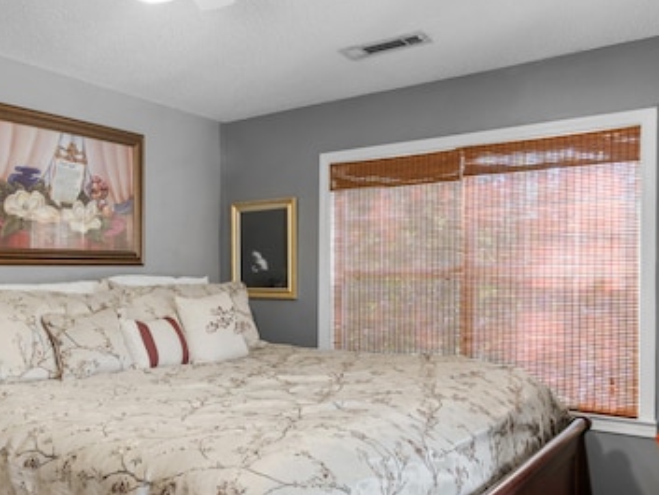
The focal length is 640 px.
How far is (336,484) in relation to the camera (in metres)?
1.37

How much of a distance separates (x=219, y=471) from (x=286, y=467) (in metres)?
0.14

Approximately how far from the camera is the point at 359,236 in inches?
153

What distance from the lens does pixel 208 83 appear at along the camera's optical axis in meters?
3.63

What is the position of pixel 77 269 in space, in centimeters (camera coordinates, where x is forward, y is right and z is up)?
(347, -138, -13)

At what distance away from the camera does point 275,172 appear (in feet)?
13.8

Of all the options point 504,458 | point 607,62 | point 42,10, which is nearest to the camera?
point 504,458

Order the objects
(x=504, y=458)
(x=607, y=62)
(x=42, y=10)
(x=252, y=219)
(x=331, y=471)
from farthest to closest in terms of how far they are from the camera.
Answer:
(x=252, y=219), (x=607, y=62), (x=42, y=10), (x=504, y=458), (x=331, y=471)

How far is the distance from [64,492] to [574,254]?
99.8 inches

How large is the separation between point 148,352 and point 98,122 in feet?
4.83

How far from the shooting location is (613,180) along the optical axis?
3101 mm

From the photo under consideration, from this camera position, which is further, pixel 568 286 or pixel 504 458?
pixel 568 286

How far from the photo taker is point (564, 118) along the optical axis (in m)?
3.24

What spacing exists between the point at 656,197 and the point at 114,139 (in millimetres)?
2820

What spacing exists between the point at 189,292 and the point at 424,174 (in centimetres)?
146

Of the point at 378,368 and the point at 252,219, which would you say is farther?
the point at 252,219

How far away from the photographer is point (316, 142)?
4.07 metres

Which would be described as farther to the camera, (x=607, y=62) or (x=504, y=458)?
(x=607, y=62)

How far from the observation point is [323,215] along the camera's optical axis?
3998 mm

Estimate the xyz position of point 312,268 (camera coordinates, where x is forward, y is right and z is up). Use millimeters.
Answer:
(4038, -108, -135)

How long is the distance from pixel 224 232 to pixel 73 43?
1.68 meters

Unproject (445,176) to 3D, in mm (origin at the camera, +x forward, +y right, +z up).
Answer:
(3585, 633, 383)

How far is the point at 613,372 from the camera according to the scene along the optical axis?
305 cm
